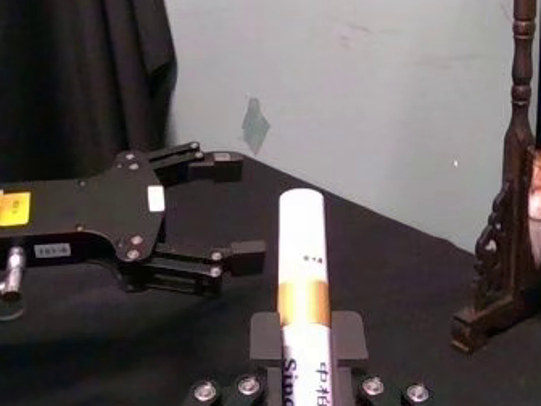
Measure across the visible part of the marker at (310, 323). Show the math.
Physical size ≈ 1.2 cm
Opposite edges: (281, 324), (329, 323)
Apparent size = √((329 − 281)² + (324 − 323)²) = 48 px
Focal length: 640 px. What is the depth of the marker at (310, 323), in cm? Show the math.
Depth = focal length × physical size / apparent size = 640 × 1.2 / 48 = 16.0 cm
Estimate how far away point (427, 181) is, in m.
0.570
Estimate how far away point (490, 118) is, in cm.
50.0
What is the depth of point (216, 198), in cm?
69.2
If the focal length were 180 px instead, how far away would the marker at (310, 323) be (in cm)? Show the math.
Depth = focal length × physical size / apparent size = 180 × 1.2 / 48 = 4.5 cm
